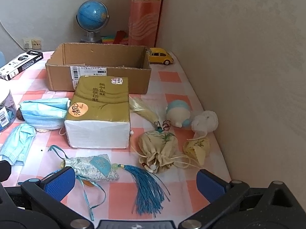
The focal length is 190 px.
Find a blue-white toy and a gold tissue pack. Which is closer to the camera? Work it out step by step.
Blue-white toy: at (178, 111), depth ≈ 32.8 cm
Gold tissue pack: at (100, 114), depth ≈ 26.8 cm
Compare the depths: 26.8 < 32.8
Closer: gold tissue pack
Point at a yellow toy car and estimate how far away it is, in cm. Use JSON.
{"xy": [160, 56], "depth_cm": 53.5}
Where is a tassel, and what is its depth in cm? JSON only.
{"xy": [147, 190], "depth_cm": 24.9}
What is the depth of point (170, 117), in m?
0.34
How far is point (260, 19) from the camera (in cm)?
20.2
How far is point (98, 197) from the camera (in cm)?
23.6
